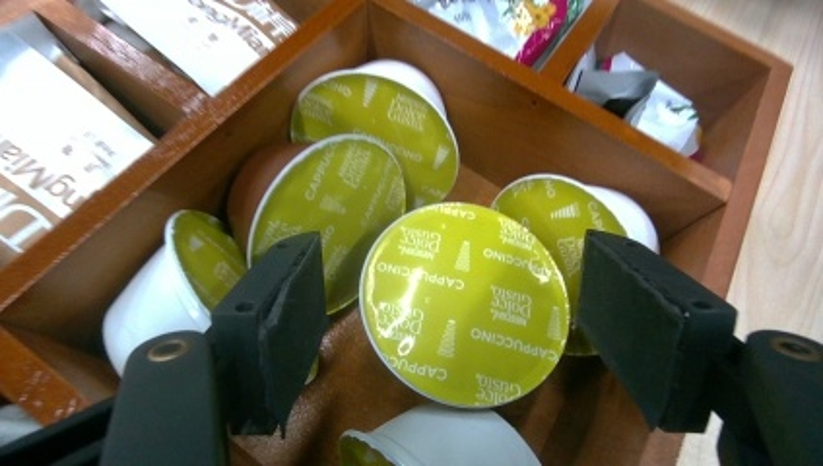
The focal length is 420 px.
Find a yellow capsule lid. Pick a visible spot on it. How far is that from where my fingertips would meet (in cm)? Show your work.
Where the fingertips would meet: at (447, 261), depth: about 11.4 cm
Yellow capsule lid: at (464, 301), depth: about 10.4 cm
Forward = object depth - fingertip depth = 10.4 - 11.4 = -1.0 cm
Right of the fingertips: about 0.4 cm
Down from the fingertips: about 0.9 cm
Total distance = sqrt(forward^2 + right^2 + down^2) = sqrt((-1.0)^2 + 0.4^2 + 0.9^2) = 1.4 cm
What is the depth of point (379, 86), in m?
0.12
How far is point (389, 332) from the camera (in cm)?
9.9
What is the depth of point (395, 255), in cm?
10.8
